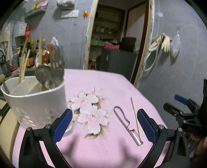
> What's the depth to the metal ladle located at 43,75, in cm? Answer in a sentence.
In camera coordinates, the metal ladle located at 43,75 has a depth of 10.6cm.
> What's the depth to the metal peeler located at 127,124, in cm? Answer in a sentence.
Relative to the camera, the metal peeler located at 127,124 sits at a depth of 20.5cm.
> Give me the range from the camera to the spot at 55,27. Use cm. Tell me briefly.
The depth of the spot at 55,27 is 50.3cm.
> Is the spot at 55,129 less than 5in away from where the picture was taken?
yes
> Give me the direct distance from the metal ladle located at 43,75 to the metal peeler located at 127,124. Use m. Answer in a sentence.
The vector from the metal ladle located at 43,75 to the metal peeler located at 127,124 has a length of 0.236m.
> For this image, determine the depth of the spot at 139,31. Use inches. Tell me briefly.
The depth of the spot at 139,31 is 42.1in.
